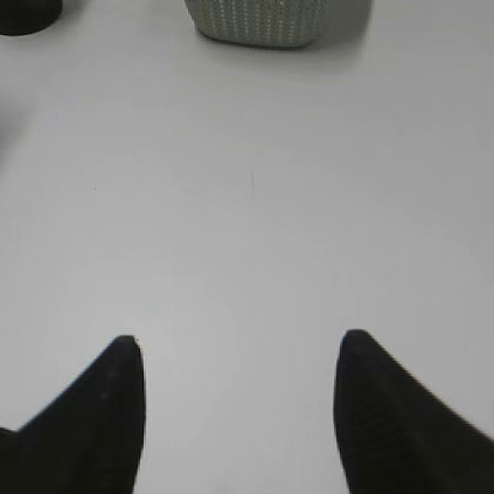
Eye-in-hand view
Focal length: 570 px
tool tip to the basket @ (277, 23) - 43.0 centimetres.
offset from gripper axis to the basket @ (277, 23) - Right 3.8 centimetres; up 5.3 centimetres.
